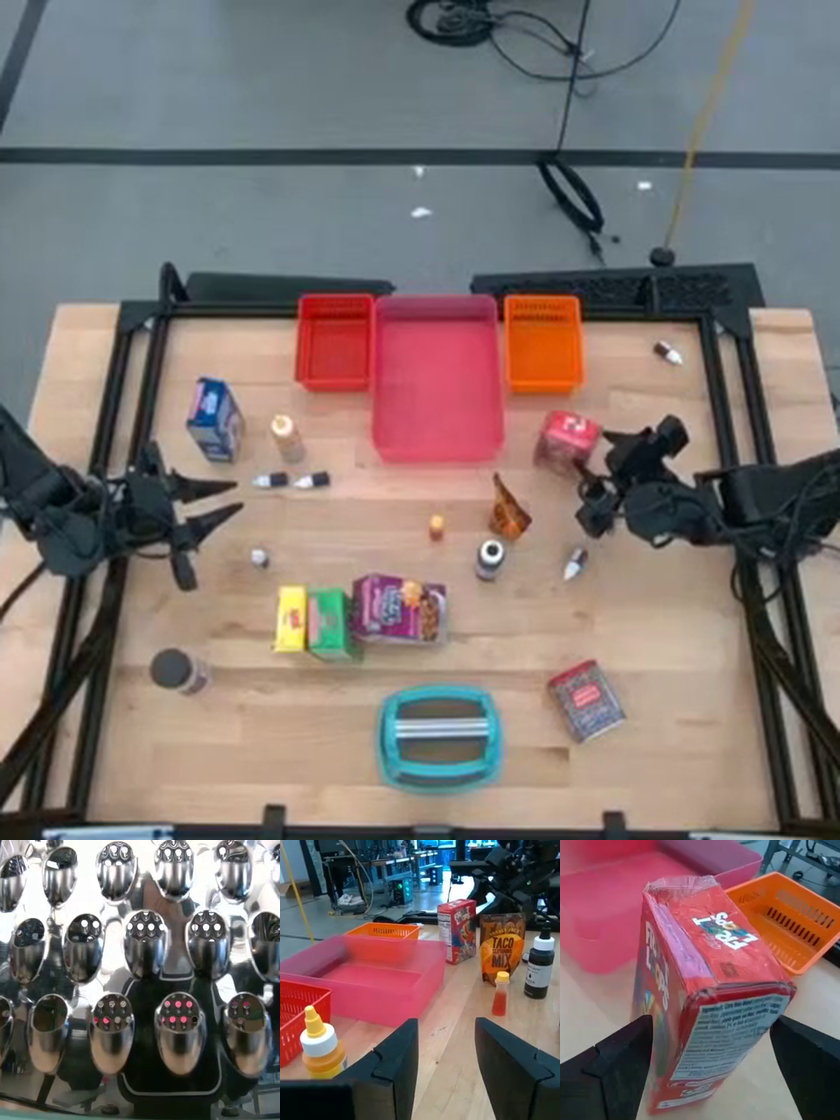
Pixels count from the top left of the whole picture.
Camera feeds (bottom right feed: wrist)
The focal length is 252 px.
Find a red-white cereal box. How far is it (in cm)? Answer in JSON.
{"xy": [705, 988], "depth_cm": 7.4}
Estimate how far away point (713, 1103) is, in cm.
17.3
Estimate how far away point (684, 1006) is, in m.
0.076
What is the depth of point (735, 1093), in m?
0.180
